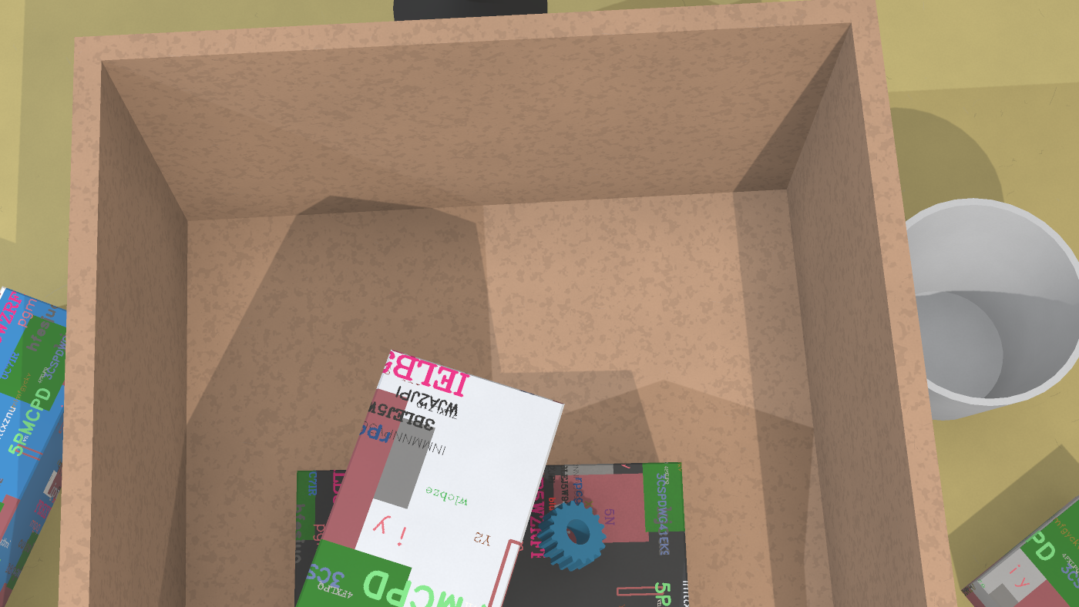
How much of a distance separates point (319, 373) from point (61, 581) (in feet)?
0.703

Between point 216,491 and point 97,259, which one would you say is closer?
point 97,259

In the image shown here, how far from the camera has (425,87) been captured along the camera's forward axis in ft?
2.180

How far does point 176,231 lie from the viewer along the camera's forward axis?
75.7cm

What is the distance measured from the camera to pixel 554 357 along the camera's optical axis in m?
0.766

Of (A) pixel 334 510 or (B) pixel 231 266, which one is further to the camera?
(B) pixel 231 266

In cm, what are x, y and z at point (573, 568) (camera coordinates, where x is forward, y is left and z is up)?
(66.2, -1.3, -10.4)

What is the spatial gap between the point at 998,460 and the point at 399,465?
29.4cm

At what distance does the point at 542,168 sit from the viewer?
750 millimetres

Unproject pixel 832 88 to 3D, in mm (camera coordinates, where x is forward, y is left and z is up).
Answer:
(674, -117, 86)

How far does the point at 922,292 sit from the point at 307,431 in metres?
0.287

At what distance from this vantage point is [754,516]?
744 mm

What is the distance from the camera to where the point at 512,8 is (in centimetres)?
68.4

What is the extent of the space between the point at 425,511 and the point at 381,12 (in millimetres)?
310

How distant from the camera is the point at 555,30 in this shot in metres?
0.631

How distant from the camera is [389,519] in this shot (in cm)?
60.0

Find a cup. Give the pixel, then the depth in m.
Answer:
(991,304), 0.765 m

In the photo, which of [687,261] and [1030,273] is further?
[687,261]
